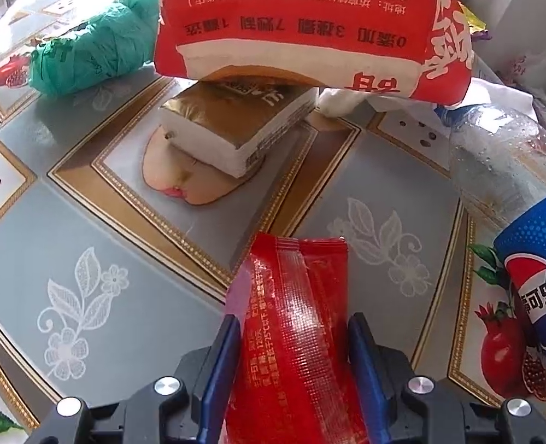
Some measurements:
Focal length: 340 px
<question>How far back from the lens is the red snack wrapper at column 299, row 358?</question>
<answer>10.1 cm</answer>
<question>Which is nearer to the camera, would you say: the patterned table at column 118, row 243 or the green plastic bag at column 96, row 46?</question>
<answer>The patterned table</answer>
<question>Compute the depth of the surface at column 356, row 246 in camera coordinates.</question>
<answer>15.4 cm</answer>
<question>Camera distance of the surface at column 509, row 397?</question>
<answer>11.8 cm</answer>
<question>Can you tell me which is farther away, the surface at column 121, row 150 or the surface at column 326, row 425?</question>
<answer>The surface at column 121, row 150</answer>
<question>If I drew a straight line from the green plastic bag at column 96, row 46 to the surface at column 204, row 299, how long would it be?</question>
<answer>16.4 cm</answer>
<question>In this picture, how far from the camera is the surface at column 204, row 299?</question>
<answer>13.3 cm</answer>
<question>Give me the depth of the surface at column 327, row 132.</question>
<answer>19.2 cm</answer>
